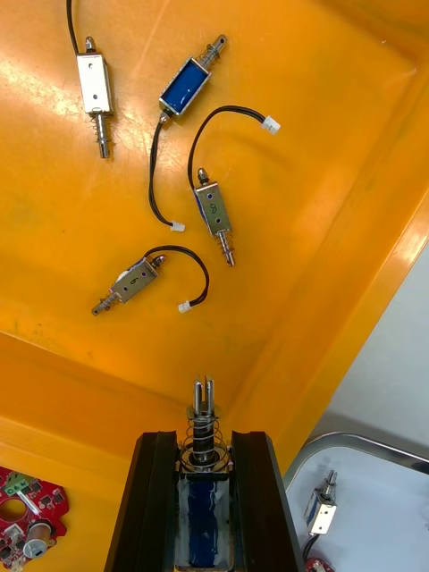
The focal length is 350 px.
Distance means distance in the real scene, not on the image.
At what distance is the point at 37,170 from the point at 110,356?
0.424 ft

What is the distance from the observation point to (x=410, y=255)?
172mm

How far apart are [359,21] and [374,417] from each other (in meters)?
0.272

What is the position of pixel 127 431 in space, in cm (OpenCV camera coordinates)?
(-4.7, 9.2, 20.9)

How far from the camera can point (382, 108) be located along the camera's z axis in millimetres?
216

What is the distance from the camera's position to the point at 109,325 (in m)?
0.239

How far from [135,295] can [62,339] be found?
0.065 meters

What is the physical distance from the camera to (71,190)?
0.215 metres

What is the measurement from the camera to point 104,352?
0.243 metres

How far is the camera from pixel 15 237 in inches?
8.66

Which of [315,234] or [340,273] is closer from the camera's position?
[340,273]

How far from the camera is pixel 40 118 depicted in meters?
0.204

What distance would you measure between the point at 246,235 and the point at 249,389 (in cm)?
10.7

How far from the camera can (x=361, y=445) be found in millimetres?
242

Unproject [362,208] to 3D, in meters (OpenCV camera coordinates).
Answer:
(0.094, -0.041, 0.209)

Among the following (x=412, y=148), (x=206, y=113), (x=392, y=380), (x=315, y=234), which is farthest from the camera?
(x=392, y=380)

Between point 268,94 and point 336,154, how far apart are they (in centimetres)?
5.6

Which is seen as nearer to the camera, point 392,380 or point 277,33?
point 277,33

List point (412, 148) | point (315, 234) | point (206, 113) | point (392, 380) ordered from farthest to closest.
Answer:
point (392, 380), point (315, 234), point (206, 113), point (412, 148)

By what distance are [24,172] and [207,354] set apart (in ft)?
0.547

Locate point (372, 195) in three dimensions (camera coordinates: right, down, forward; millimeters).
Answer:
(98, -48, 205)

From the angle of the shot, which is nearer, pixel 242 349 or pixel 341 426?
pixel 242 349

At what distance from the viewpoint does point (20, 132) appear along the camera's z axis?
20.5 cm
